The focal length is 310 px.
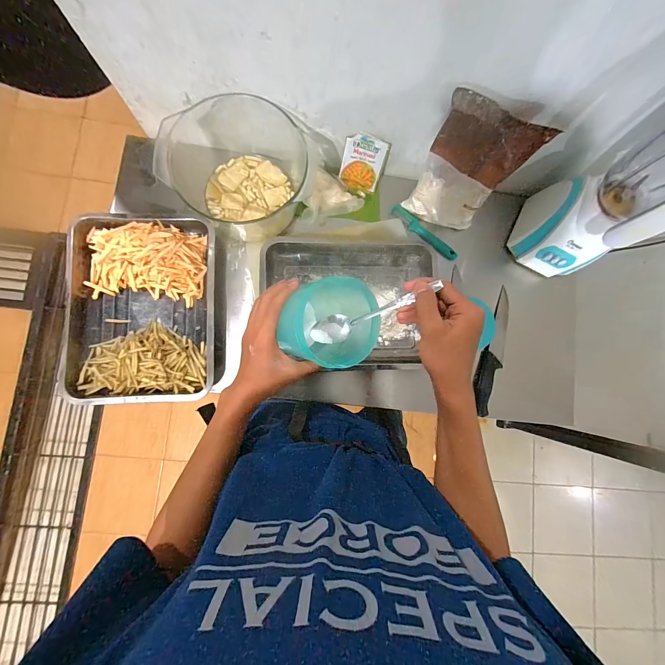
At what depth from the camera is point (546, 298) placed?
2.337ft

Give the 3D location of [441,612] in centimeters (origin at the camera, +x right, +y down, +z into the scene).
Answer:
(6.8, 17.3, 18.9)

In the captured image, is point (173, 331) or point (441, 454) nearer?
point (441, 454)

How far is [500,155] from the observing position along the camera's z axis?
494 millimetres

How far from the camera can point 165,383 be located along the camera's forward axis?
0.547 m

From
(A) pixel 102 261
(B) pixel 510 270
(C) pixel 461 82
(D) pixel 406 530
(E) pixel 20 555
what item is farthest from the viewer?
(E) pixel 20 555

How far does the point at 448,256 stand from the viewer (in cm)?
65.6

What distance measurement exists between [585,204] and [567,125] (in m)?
0.129

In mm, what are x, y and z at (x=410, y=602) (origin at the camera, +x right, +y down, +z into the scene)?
(49, 171, 193)

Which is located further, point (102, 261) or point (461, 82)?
point (102, 261)

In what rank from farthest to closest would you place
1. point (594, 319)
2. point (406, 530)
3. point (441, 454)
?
point (594, 319) > point (441, 454) > point (406, 530)

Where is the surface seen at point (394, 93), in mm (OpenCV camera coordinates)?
(98, -374, 479)

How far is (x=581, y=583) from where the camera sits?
141.1cm

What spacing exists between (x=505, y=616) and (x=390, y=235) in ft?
1.963

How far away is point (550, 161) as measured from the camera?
575 mm

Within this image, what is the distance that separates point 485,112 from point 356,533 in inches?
22.10

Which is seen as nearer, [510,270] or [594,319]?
[510,270]

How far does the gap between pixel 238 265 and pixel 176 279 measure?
11.9 cm

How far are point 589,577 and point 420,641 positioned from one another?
6.378ft

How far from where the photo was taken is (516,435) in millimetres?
1407

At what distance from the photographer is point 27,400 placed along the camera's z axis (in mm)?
1229

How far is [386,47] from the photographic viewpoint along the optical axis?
41.5 cm

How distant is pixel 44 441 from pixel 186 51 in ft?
4.970
